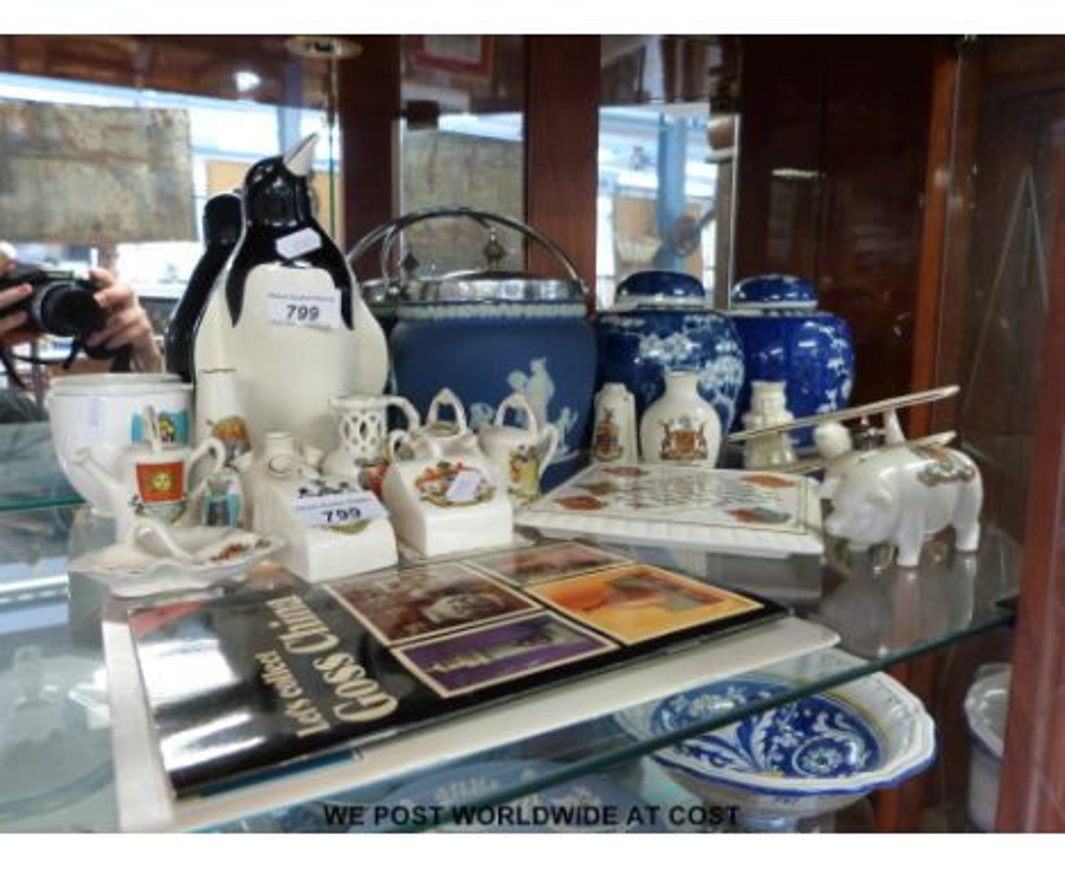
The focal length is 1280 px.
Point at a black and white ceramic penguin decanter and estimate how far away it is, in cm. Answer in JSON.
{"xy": [290, 310], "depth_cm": 83.6}
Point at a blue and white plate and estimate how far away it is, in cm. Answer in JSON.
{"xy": [793, 741], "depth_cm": 82.9}
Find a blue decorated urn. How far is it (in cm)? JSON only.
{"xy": [793, 345], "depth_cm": 105.4}
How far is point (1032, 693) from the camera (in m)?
0.666
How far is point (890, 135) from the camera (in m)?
1.244
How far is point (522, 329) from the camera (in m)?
0.895
